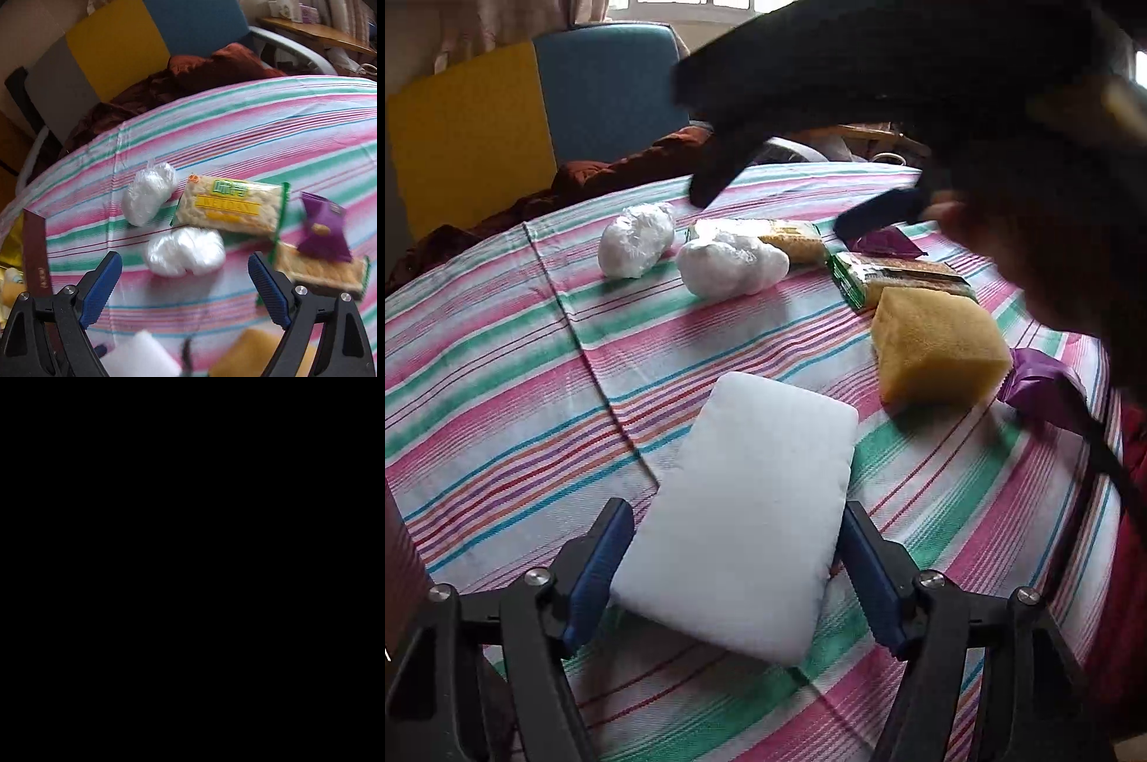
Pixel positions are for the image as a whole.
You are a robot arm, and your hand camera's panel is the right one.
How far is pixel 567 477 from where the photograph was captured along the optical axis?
0.391 ft

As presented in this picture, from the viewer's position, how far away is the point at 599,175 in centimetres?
46.2

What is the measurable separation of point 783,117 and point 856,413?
0.361 ft

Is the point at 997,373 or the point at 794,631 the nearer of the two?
the point at 794,631

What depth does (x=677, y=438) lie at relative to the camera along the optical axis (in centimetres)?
13.8

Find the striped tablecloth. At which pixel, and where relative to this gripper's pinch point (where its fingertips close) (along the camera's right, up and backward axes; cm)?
[501,375], offset (-12.4, 5.1, -2.3)

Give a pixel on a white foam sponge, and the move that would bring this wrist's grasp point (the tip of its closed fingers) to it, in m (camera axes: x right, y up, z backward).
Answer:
(747, 511), offset (0.007, 0.008, 0.028)

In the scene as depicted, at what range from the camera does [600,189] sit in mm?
468

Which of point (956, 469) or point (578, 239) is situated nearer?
point (956, 469)

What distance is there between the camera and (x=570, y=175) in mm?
505

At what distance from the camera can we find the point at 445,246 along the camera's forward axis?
367 mm

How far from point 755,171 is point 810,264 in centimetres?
25.9

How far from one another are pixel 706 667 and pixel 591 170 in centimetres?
71.6

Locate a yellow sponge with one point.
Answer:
(940, 346)

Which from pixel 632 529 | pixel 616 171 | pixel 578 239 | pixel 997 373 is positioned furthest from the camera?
pixel 616 171

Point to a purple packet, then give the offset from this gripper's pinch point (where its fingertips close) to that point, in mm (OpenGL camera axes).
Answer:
(1041, 375), offset (164, 52, -28)

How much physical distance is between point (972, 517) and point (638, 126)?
98.3 cm

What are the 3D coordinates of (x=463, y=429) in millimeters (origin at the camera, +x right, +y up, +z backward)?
(-143, -20, -125)

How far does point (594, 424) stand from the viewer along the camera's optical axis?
0.138m

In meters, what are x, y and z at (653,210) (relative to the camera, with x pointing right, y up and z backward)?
(-0.074, 0.119, -0.220)

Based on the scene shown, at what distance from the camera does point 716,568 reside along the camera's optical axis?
0.280 feet
